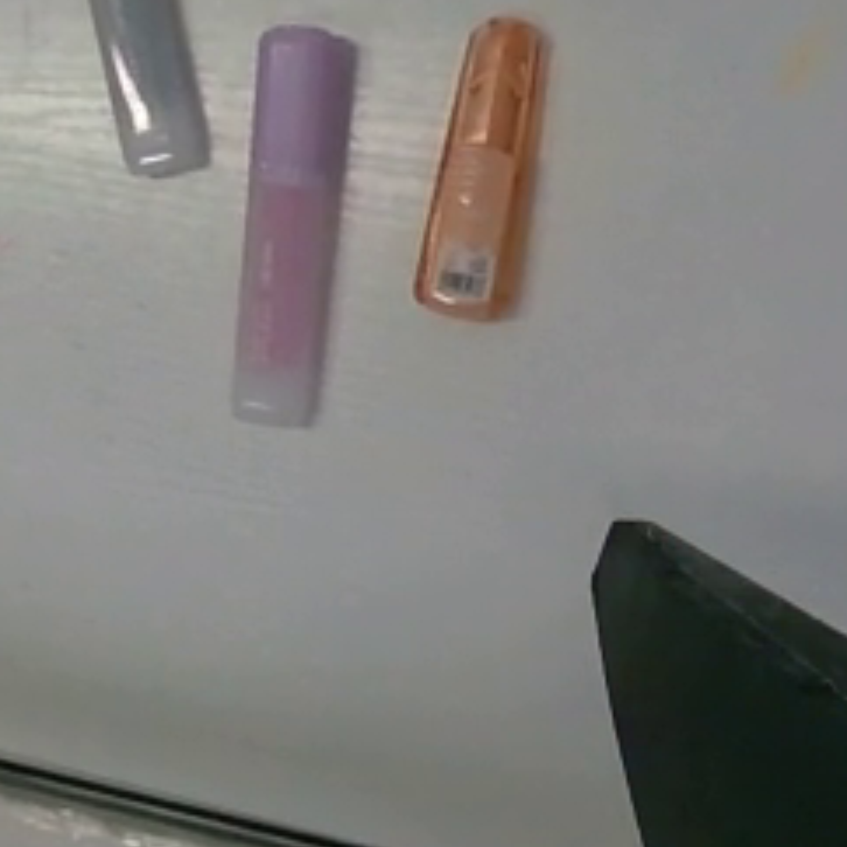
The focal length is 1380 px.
Q: Would a 62 mm slot accommodate the orange marker near (481, 204) widthwise?
A: yes
Q: wondering how long the orange marker near (481, 204) is
A: 83 mm
Q: distance from camera to the orange marker near (481, 204)?
A: 387 mm
